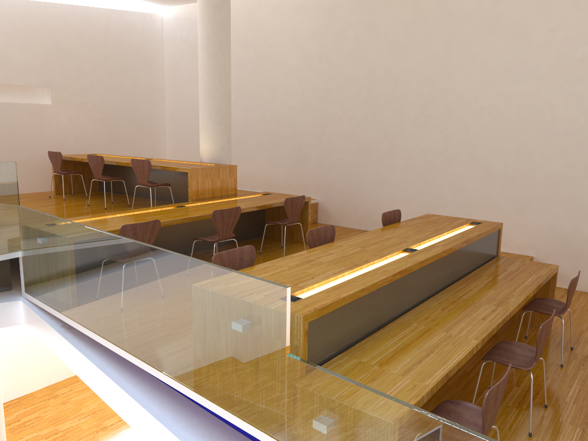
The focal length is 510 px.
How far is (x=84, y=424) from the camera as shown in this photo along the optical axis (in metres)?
7.57

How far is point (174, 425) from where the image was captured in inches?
120

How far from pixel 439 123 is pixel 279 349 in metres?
4.99

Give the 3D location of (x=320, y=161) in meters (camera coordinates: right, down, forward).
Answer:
(0.40, -0.90, 7.78)

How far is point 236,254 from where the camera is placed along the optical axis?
3.30 meters

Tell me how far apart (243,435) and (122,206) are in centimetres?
459

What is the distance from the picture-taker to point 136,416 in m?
3.26

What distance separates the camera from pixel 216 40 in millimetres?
6500

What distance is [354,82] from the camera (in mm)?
7237

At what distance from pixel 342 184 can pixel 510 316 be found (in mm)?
4415

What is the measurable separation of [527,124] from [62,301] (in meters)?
5.22

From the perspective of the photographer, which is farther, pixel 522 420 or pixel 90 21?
pixel 90 21

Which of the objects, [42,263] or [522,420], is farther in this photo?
[42,263]

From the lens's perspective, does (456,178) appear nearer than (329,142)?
Yes

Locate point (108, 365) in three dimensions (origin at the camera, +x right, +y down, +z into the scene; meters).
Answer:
(-1.31, 1.03, 3.60)

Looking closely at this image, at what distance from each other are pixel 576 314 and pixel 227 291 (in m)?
4.04

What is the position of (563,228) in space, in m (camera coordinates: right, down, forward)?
(3.09, 0.09, 5.83)

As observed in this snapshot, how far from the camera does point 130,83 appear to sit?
9.19m

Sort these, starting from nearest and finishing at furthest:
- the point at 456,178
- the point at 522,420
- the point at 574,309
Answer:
the point at 522,420 → the point at 574,309 → the point at 456,178

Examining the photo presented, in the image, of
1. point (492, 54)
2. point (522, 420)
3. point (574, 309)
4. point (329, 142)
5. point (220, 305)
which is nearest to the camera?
point (220, 305)

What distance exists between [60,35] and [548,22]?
702cm

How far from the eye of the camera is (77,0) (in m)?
8.36

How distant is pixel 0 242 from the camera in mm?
4264
